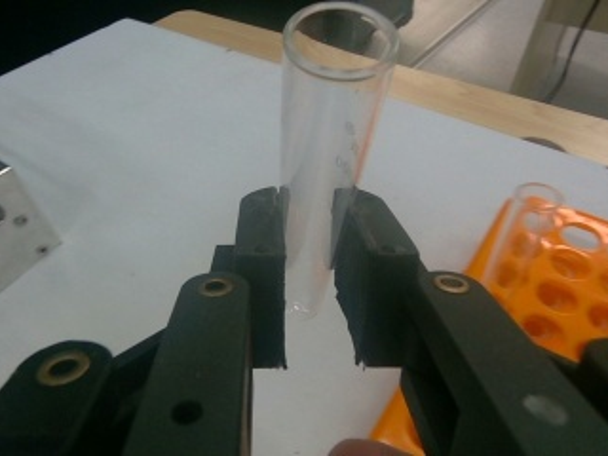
the depth at the spot at pixel column 599, row 158 (cm)? Just the number. 37.3
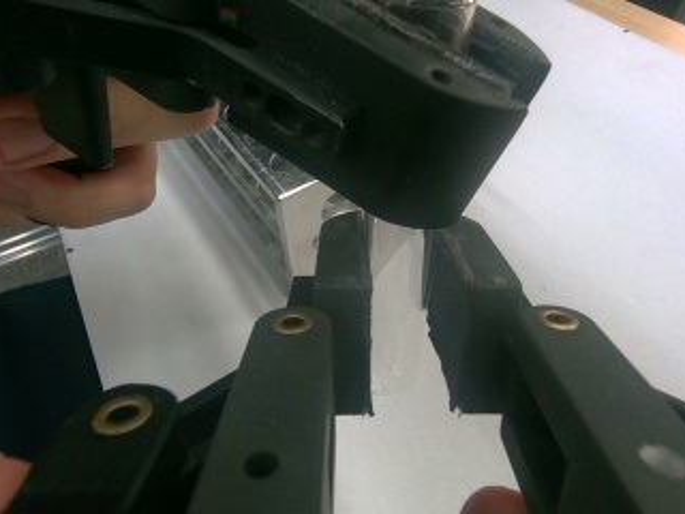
the depth at the spot at pixel column 236, row 309 (cm)? Just the number. 24.2
